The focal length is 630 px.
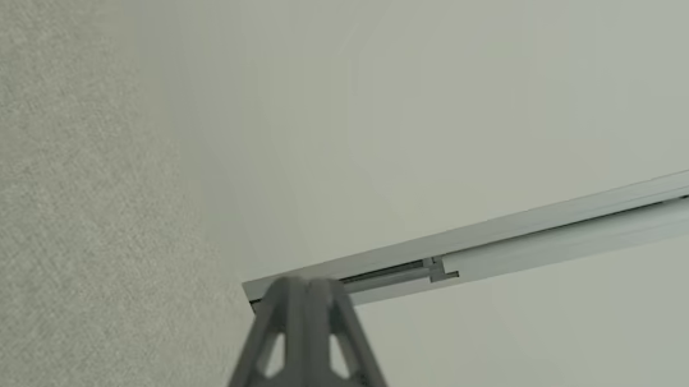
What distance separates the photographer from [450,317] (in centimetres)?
77.5

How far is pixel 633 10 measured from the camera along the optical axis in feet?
2.114

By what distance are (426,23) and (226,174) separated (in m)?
0.273

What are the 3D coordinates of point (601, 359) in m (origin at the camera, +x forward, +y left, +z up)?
(0.773, -0.320, -0.207)

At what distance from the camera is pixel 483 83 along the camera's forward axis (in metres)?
0.675

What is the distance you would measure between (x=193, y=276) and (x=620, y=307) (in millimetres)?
582

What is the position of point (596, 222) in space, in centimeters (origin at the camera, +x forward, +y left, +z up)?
(72.7, -28.8, -3.5)

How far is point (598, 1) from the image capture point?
25.34 inches

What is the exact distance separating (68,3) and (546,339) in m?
0.657

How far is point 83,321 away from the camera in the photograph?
24.3 cm

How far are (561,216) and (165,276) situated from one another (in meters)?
0.524

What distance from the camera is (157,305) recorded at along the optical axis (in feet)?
0.994

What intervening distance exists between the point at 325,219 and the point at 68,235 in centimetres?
49.3

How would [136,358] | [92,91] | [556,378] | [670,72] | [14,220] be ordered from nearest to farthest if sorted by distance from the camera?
[14,220]
[136,358]
[92,91]
[670,72]
[556,378]

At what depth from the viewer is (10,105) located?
0.246 metres

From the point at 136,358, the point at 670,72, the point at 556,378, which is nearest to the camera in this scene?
the point at 136,358

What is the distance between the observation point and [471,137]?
0.695 meters

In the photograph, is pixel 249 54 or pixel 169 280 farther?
pixel 249 54

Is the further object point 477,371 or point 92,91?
point 477,371

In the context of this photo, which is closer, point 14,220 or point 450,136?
point 14,220

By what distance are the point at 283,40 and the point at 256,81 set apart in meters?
0.052

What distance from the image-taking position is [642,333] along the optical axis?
758mm

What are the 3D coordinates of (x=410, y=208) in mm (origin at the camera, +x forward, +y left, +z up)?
(726, -76, -19)
